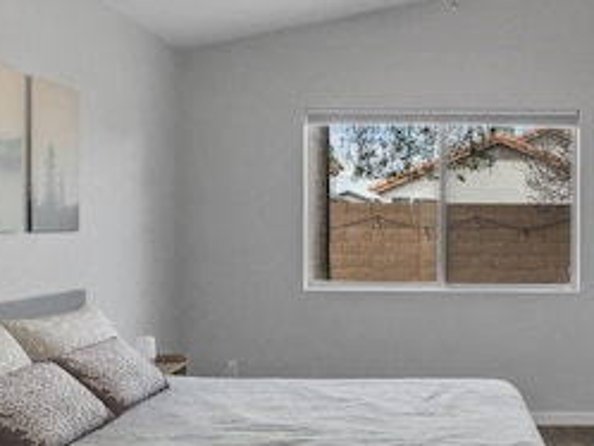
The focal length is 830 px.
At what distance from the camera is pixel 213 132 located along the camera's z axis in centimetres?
538

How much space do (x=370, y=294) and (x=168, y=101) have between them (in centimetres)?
171

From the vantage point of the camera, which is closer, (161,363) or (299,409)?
(299,409)

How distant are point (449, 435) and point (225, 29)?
3168 millimetres

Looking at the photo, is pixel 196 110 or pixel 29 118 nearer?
pixel 29 118

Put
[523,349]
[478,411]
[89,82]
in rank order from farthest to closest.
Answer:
[523,349] > [89,82] > [478,411]

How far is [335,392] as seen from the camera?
11.2 ft

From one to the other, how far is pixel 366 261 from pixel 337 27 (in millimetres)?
1486

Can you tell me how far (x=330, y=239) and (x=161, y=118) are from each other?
127cm

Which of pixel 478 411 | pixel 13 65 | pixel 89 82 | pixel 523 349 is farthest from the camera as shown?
pixel 523 349

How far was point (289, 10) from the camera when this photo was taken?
15.9 feet

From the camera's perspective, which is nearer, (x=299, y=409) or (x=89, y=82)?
(x=299, y=409)

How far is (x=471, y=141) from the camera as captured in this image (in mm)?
5203

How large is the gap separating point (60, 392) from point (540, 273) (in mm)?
3248

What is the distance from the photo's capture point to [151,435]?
2857 mm

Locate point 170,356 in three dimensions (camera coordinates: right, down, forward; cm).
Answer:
(-65, 72, 460)

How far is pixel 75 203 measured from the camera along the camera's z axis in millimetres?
4046

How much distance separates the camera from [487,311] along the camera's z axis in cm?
507

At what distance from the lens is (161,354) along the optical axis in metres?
4.98

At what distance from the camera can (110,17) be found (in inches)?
175

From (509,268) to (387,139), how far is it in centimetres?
114

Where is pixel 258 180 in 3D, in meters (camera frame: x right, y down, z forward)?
(-0.22, -0.27, 5.34)

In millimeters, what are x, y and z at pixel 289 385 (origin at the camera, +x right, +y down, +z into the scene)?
(-20, 696, 3585)
